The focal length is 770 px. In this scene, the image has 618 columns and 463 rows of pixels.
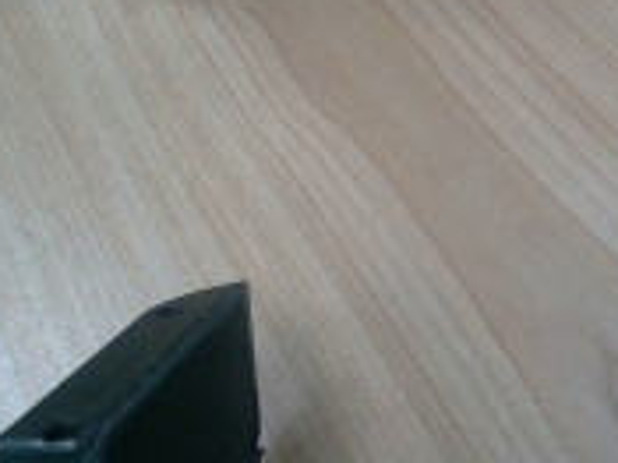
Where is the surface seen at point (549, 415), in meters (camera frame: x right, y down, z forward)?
(0.032, 0.025, 0.099)

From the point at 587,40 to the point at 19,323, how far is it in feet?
0.345

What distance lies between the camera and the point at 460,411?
0.335 ft

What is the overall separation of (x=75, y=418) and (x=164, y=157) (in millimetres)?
79

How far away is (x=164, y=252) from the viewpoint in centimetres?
12.8

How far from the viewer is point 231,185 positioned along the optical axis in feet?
0.435

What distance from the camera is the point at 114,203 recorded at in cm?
13.5

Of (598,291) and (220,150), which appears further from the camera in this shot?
(220,150)

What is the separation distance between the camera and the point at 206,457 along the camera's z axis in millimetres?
79

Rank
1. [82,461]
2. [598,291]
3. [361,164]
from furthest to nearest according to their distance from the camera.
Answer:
[361,164]
[598,291]
[82,461]

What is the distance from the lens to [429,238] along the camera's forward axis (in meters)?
0.119

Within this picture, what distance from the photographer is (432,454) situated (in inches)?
3.93

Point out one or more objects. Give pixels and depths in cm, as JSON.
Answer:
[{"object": "bare counter", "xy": [471, 256], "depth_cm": 11.5}]

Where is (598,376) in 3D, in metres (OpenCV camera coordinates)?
(0.040, 0.020, 0.100)

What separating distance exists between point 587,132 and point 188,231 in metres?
0.067

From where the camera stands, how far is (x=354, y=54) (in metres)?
0.144

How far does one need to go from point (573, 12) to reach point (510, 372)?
0.074 m

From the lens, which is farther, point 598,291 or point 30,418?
point 598,291
